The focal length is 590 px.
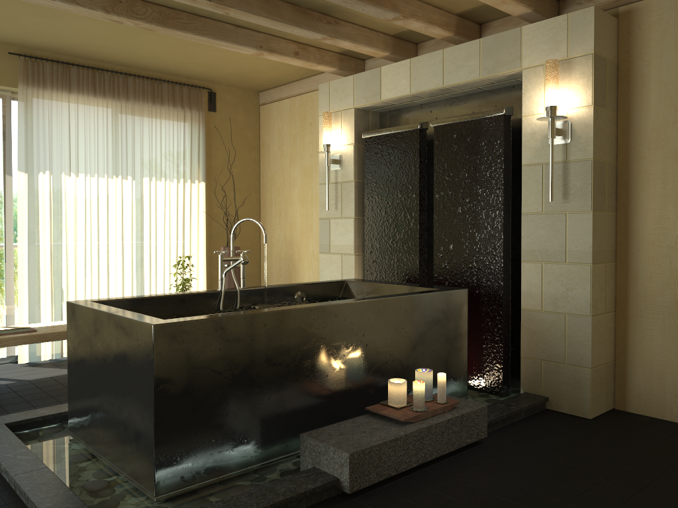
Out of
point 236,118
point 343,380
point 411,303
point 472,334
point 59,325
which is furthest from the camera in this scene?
point 236,118

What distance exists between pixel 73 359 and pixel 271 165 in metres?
3.65

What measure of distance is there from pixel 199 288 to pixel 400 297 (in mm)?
3190

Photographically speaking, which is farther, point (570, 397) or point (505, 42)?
point (505, 42)

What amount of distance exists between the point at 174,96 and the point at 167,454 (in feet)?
13.8

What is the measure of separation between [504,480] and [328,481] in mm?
813

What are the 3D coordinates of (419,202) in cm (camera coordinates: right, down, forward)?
(61, -33, 443)

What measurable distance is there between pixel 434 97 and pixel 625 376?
239 centimetres

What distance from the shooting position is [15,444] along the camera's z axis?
288cm

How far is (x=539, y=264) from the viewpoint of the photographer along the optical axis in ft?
12.1

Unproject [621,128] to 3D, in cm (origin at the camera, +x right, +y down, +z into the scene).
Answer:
(174, -72, 362)

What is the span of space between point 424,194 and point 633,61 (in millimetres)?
1626

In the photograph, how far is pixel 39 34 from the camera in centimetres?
458

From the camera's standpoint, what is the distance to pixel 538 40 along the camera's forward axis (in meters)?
3.67

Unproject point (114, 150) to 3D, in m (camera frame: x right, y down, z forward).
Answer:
(-2.06, -0.87, 5.40)

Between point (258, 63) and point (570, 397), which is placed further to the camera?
point (258, 63)

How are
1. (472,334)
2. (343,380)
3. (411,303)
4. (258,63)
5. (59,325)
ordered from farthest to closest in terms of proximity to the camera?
1. (258,63)
2. (59,325)
3. (472,334)
4. (411,303)
5. (343,380)

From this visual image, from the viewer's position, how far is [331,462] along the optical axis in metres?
2.52

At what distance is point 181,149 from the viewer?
5.85 m

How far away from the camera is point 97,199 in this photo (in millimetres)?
5297

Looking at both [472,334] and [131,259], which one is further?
[131,259]

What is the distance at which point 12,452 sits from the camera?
9.09 feet

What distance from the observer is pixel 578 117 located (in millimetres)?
3493
